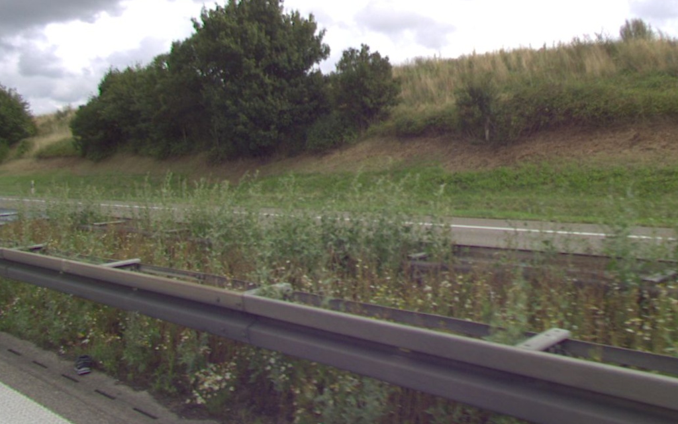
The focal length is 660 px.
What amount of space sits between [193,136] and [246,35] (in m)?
9.09

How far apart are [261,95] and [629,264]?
1120 inches

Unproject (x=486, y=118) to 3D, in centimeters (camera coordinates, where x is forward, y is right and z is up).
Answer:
(2426, 555, 337)

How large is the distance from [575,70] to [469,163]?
8809 millimetres

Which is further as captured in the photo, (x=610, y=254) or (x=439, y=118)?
(x=439, y=118)

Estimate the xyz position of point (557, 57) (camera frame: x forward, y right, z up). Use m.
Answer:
(30.29, 10.39, 7.13)

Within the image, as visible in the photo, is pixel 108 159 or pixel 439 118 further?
pixel 108 159

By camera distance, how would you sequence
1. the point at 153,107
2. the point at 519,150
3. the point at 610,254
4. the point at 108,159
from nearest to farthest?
the point at 610,254 → the point at 519,150 → the point at 153,107 → the point at 108,159

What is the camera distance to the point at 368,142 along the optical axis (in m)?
29.7

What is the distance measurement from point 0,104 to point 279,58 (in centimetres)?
4207

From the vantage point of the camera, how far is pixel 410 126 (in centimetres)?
2779

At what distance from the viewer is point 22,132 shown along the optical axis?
65.8m

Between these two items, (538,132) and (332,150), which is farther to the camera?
(332,150)

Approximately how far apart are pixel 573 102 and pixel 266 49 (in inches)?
628

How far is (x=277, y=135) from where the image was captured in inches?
1257

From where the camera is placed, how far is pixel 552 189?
20.3 m

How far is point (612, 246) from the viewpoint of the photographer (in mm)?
4105

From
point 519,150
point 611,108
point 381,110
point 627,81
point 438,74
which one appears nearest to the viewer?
point 611,108

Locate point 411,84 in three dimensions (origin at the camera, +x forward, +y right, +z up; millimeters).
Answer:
(35828, 4032, 6820)

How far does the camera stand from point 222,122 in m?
33.8

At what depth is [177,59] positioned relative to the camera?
36.8 m

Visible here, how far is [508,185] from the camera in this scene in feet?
70.7

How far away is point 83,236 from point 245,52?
22.9 m
